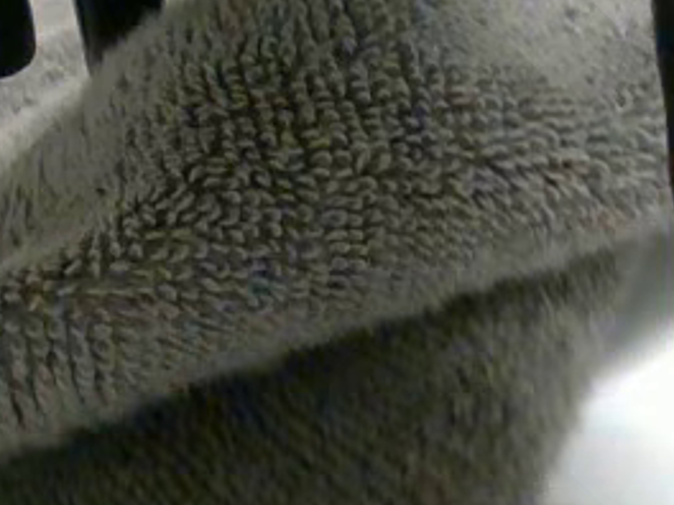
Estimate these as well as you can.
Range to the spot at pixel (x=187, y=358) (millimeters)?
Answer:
It's roughly 128 millimeters from the lens.
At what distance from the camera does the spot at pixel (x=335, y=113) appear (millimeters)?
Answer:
About 127 millimeters.
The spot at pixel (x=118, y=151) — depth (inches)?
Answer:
Approximately 5.1 inches.
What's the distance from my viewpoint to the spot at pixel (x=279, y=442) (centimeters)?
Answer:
The camera is 13.2 centimeters from the spot at pixel (x=279, y=442).
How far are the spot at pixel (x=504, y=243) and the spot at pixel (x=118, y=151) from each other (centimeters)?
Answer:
I get 5.1 centimeters.
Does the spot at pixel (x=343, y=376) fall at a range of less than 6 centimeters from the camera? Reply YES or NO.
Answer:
NO
